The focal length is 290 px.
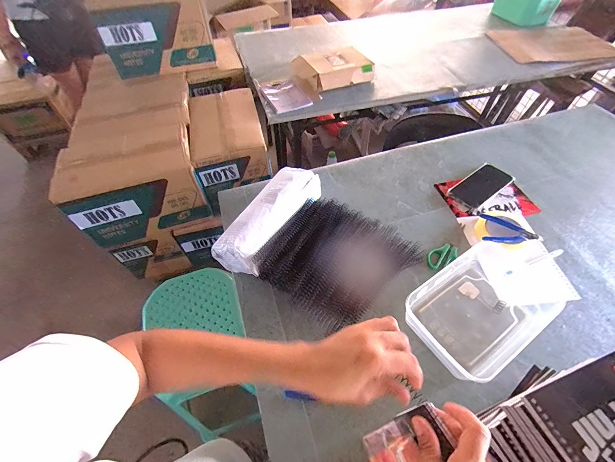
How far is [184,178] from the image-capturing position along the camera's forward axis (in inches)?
41.95

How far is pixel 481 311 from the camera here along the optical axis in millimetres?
533

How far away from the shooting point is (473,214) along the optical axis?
0.677 m

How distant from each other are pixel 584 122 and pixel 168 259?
1.709m

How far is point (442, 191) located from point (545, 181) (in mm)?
279

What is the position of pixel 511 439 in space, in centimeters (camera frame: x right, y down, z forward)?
(23.8, 24.3, 33.9)

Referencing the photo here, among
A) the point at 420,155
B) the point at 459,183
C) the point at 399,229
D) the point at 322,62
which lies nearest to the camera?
the point at 399,229

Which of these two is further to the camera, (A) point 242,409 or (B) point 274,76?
(B) point 274,76

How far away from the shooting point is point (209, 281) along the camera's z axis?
0.899m

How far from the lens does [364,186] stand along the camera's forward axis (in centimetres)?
74.3

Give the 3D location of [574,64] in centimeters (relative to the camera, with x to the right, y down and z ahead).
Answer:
(133.4, -83.1, 145.3)

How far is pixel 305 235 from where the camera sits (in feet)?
1.825

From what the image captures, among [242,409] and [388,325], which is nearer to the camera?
[388,325]

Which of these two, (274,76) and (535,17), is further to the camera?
(535,17)

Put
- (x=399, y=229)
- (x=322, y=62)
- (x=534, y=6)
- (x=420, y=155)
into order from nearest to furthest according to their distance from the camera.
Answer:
(x=399, y=229) < (x=420, y=155) < (x=322, y=62) < (x=534, y=6)

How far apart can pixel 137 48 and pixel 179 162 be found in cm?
100.1

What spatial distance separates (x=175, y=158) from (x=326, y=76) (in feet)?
2.443

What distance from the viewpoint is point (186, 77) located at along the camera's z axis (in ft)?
4.887

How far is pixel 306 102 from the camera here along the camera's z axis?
1251 millimetres

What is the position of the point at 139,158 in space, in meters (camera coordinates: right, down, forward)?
(-0.610, -0.263, 1.054)

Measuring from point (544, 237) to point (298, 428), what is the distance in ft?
2.101

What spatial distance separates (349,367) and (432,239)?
443 millimetres

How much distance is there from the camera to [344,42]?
171.1cm
